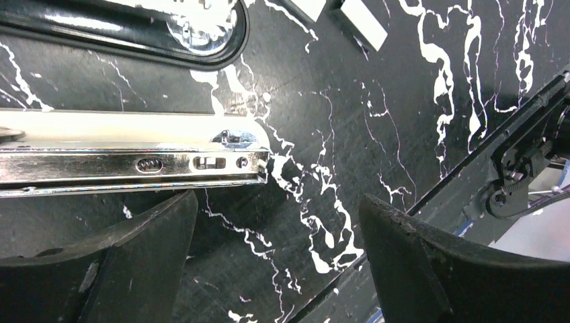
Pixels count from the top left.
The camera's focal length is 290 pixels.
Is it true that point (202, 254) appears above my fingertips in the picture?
no
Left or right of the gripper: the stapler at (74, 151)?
left
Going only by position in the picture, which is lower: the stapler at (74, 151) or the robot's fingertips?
the robot's fingertips
